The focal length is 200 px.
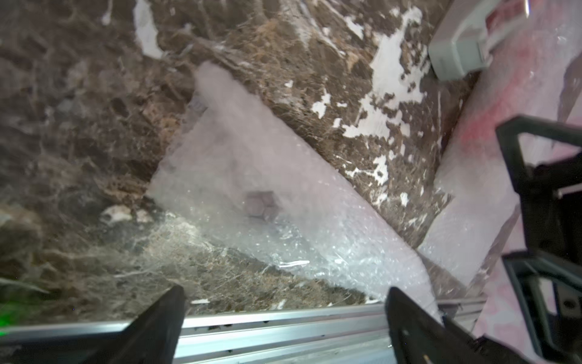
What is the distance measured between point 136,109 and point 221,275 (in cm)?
13.7

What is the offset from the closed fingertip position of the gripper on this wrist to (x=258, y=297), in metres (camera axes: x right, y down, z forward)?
(-0.027, 0.059, 0.112)

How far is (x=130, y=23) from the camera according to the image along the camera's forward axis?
0.12 meters

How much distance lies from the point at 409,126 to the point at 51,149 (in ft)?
1.02

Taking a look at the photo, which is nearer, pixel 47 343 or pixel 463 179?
pixel 47 343

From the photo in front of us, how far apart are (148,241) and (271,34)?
167 millimetres

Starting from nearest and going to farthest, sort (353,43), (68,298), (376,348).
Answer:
(68,298)
(353,43)
(376,348)

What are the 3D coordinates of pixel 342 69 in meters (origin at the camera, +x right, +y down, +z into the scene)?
(0.052, -0.094, 0.183)

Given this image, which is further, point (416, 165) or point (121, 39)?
point (416, 165)

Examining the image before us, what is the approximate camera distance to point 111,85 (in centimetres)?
11.8

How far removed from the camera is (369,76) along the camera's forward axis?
19.8cm

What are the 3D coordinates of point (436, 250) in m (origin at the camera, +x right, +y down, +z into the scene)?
(0.262, 0.111, 0.349)

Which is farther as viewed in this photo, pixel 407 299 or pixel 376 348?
pixel 376 348

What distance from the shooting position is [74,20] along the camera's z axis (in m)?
0.11

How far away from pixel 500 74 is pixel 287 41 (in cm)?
28.8

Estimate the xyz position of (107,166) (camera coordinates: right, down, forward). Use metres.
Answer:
(-0.110, -0.009, 0.127)

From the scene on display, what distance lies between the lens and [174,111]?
0.443ft

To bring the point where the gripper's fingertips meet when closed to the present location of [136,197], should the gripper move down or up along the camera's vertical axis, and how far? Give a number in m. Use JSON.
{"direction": "up", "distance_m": 0.041}

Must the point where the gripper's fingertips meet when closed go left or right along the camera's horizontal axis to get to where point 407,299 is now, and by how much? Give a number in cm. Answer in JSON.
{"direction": "right", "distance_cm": 5.1}

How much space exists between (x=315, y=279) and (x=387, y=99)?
204mm

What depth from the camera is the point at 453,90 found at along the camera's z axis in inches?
10.32

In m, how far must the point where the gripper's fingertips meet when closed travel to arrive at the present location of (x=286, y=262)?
0.11

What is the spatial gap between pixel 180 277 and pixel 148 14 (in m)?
0.17

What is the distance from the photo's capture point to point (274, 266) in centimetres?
20.6

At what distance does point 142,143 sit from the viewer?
13.2cm

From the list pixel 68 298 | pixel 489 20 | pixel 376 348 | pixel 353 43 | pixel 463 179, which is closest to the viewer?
pixel 68 298

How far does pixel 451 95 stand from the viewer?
263 millimetres
